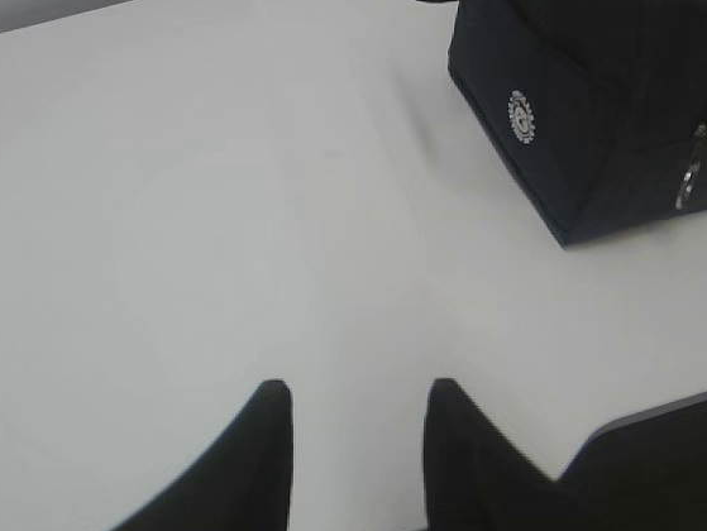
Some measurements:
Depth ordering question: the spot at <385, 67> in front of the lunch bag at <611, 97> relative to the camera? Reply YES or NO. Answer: NO
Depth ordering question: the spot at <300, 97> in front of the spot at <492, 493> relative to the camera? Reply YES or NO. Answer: NO
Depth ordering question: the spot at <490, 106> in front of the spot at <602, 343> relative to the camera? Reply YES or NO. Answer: NO
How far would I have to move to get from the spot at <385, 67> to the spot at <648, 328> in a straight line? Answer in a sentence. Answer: The real-world distance between the spot at <385, 67> and the spot at <648, 328> is approximately 310 mm.
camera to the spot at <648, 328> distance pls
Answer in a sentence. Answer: Looking through the camera, the spot at <648, 328> is about 382 mm away.
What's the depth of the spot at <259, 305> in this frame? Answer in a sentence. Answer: The spot at <259, 305> sits 411 mm from the camera.
